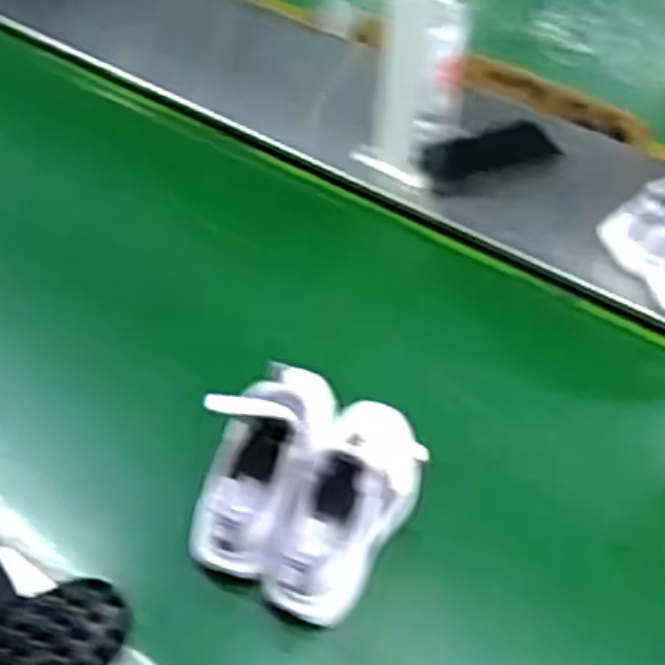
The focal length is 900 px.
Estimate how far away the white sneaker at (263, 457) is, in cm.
77.1
